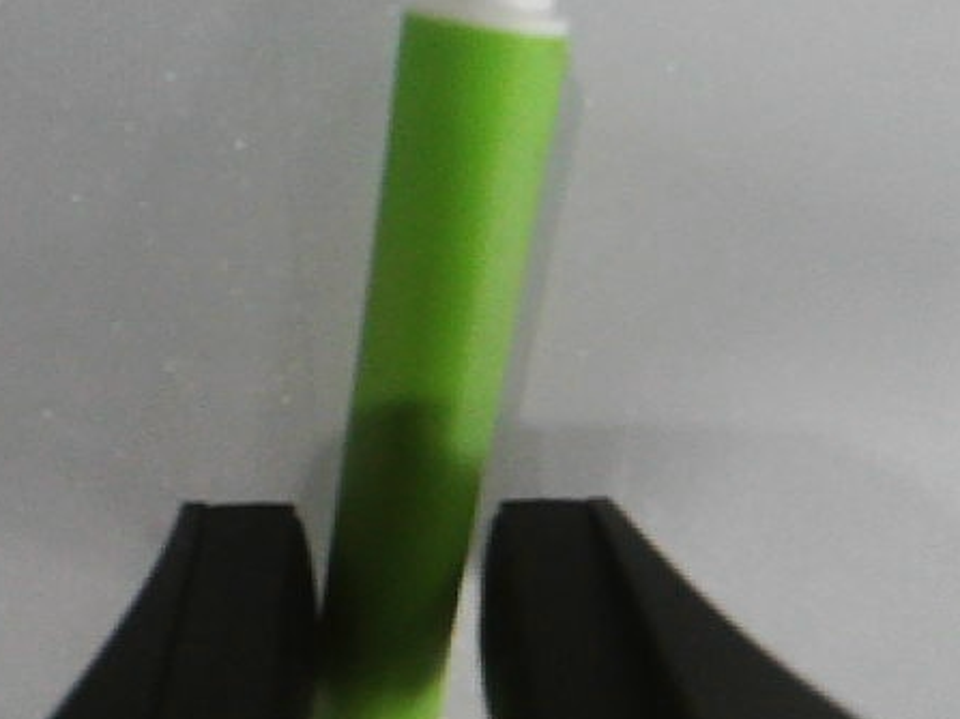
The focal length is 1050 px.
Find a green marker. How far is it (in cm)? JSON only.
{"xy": [484, 43], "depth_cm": 8.7}
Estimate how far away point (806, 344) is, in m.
0.115
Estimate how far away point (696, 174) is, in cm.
10.9
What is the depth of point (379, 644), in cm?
10.8
